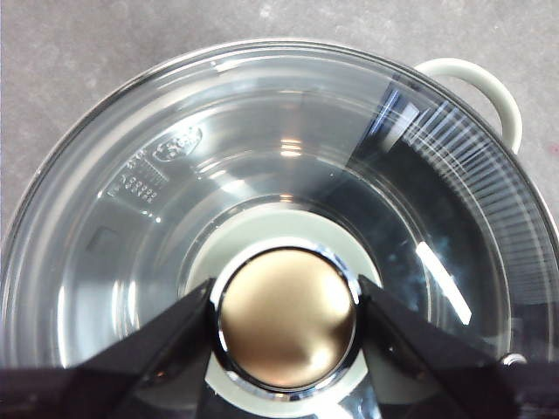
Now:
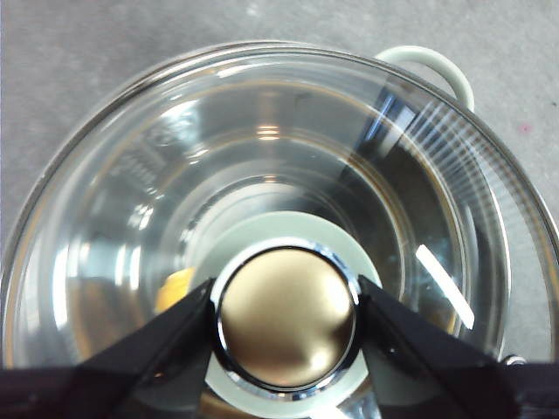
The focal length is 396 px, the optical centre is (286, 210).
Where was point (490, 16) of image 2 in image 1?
[520, 26]
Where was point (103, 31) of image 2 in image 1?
[103, 29]
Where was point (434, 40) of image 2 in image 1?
[460, 50]
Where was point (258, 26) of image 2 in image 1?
[272, 29]
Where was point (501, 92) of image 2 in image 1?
[531, 109]
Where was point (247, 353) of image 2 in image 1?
moved
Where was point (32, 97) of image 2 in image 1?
[24, 98]
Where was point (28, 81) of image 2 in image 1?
[20, 81]
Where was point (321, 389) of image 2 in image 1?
moved
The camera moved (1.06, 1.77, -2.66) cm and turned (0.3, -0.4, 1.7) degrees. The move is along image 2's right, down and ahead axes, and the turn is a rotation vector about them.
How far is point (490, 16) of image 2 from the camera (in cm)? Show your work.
Same point in image 1: (520, 26)
Lens distortion: small
Corrected for the turn = (520, 26) rotated by (-0.3, 0.4, -1.7) degrees = (518, 21)
Disparity in x = 518 − 490 = 28 px
Pixels from centre = 518 − 286 = 232 px
Depth = (focal length × move right − pixels from centre × move ahead) / disparity = (396 × 1.06 − 232 × (-2.66)) / 28 = (419.76 − (-617.12)) / 28 = 1036.88 / 28 = 37.0 cm
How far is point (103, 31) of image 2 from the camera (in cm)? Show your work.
Same point in image 1: (103, 29)
Lens distortion: small
Corrected for the turn = (103, 29) rotated by (-0.3, 0.4, -1.7) degrees = (102, 38)
Disparity in y = 38 − 31 = 7 px, too small to triangulate
Estimated depth ≈ 36.5 cm
